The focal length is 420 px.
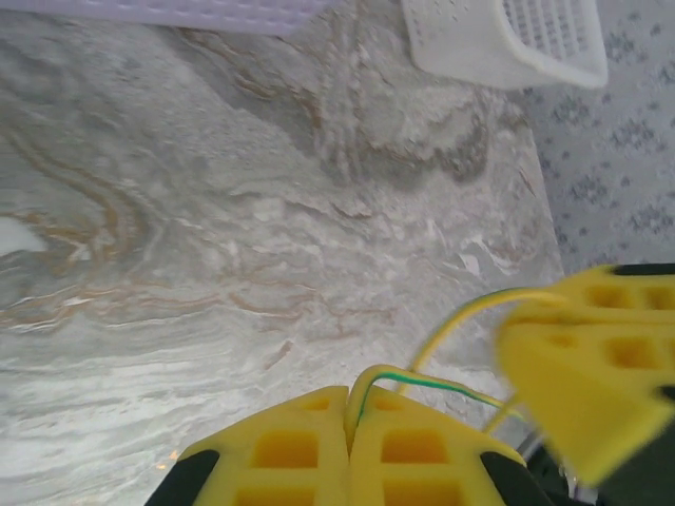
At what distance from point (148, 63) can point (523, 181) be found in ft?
1.465

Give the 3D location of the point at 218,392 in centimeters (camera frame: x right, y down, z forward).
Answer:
(-6.8, 7.7, 22.8)

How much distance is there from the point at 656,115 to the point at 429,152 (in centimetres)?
34.9

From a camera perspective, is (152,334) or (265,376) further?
(265,376)

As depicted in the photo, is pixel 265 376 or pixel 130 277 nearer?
pixel 130 277

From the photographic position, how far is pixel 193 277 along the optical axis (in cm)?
22.7

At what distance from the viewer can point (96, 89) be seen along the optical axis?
20.7 cm

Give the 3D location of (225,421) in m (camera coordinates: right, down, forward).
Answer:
(-0.065, 0.093, 0.228)

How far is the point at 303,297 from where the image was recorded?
274 mm

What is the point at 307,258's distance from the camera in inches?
11.05

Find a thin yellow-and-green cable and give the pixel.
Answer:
[451,384]

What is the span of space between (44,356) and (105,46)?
156mm

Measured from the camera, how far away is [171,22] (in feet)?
0.758

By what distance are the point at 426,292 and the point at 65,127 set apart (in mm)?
280

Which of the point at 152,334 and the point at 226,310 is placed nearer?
the point at 152,334

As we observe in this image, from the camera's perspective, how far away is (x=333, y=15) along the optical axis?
1.084 feet

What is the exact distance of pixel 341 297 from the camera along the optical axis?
296 mm

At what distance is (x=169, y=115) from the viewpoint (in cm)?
23.0
